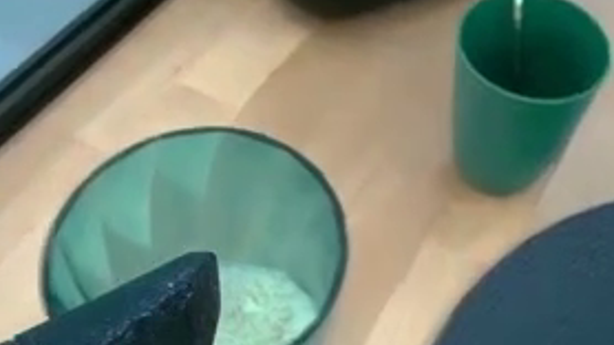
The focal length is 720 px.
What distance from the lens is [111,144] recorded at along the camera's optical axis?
44.6cm

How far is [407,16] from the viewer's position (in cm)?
50.0

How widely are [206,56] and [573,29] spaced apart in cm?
23.9

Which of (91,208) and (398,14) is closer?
(91,208)

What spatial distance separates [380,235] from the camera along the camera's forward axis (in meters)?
0.404

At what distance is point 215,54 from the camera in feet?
1.591

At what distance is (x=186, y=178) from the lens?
0.255 meters

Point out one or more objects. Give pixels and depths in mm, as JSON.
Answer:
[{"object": "spoon", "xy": [520, 12], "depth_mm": 370}]

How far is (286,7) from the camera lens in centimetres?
50.8

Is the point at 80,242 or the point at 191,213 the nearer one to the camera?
the point at 80,242

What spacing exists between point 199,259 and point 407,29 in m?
0.411

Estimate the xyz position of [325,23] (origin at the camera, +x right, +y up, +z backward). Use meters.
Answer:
(0.014, 0.104, -0.499)

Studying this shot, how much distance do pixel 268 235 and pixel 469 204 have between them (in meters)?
0.174

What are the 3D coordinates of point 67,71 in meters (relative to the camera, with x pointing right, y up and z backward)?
(-0.147, 0.063, -0.468)

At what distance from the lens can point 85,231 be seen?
0.780 ft

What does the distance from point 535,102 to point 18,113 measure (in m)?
0.302

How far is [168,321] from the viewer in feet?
0.305

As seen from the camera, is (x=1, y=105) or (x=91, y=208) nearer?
(x=91, y=208)
